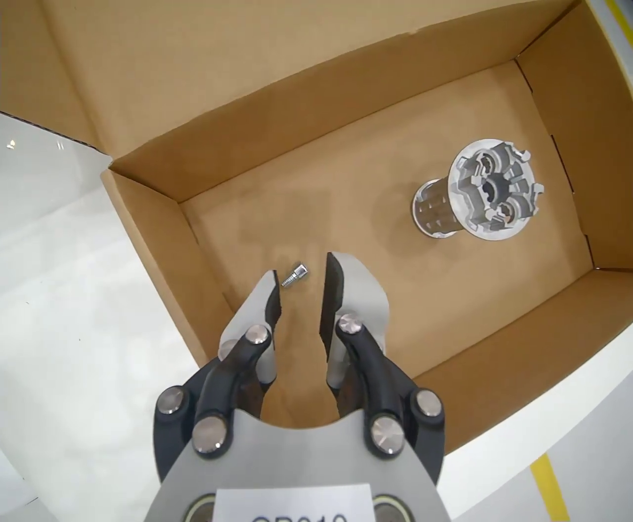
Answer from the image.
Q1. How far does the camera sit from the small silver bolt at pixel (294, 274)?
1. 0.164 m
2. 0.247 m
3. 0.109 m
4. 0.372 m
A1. 1.

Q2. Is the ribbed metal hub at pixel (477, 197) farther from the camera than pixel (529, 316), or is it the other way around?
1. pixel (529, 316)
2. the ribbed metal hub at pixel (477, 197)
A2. 1.

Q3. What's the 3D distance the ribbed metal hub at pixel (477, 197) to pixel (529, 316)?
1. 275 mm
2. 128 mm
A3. 2.

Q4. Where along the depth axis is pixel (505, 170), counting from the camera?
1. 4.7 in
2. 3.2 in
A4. 1.

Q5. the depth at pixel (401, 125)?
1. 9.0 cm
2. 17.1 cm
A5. 2.

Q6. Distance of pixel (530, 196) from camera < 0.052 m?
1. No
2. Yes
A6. 1.

